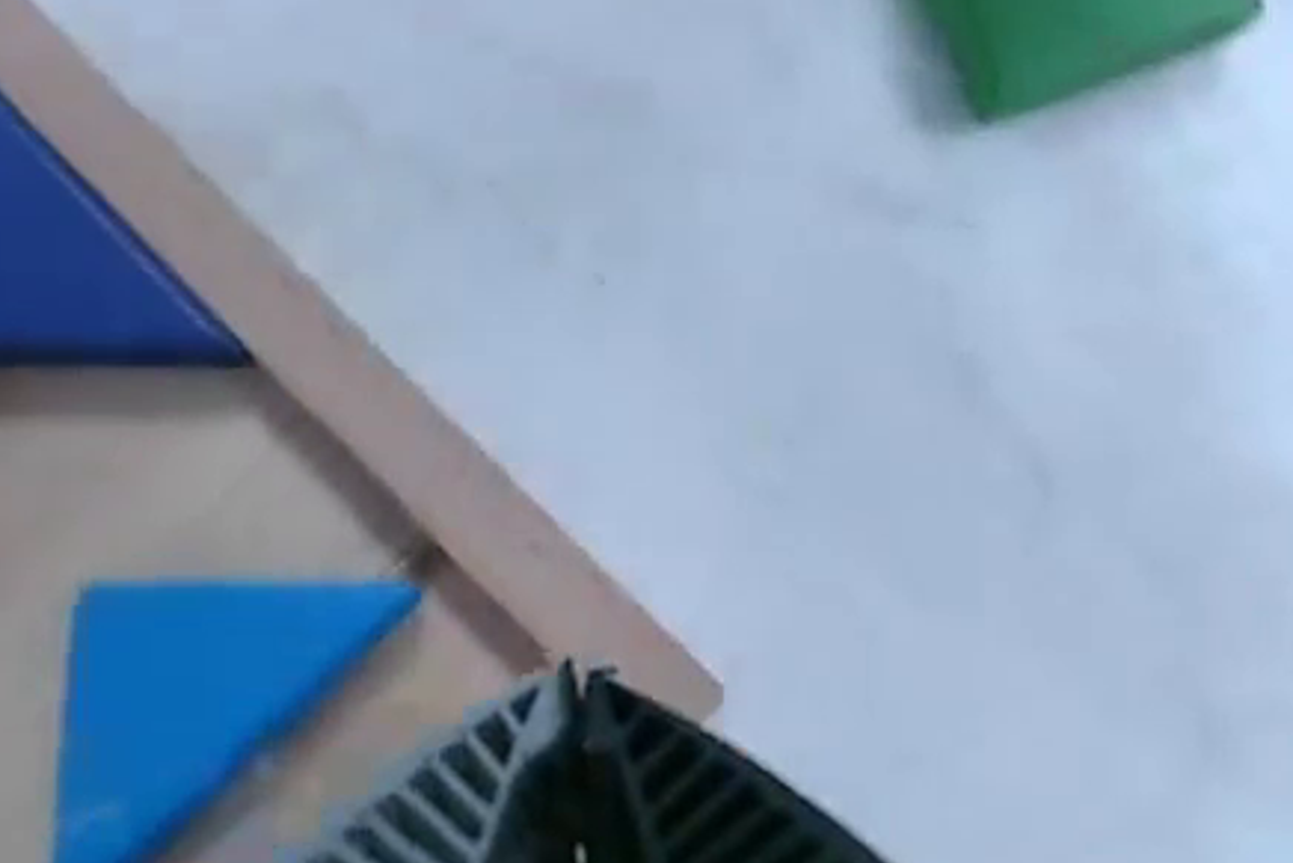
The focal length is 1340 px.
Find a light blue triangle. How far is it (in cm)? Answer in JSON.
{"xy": [191, 686], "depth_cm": 13.7}
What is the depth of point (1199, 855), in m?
0.150
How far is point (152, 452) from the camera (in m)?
0.145
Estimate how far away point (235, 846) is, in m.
0.140
